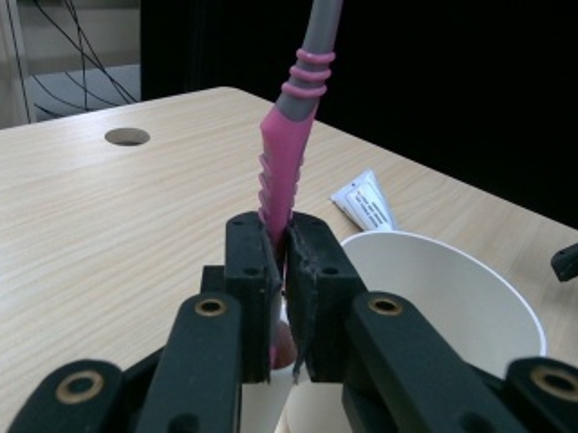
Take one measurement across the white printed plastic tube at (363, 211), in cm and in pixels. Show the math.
Actual size ≈ 3.2 cm
Edges: (353, 219), (383, 197)
Size in pixels = √((383 − 353)² + (219 − 197)²) = 37 px
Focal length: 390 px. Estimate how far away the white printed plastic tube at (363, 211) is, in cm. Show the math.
Depth = focal length × actual size ÷ size in pixels = 390 × 3.2 ÷ 37 = 33.7 cm
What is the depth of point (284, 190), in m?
0.093
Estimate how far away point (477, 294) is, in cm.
16.3
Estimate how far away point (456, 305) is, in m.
0.171
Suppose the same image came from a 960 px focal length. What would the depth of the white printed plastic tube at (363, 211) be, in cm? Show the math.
Depth = focal length × actual size ÷ size in pixels = 960 × 3.2 ÷ 37 = 83.0 cm
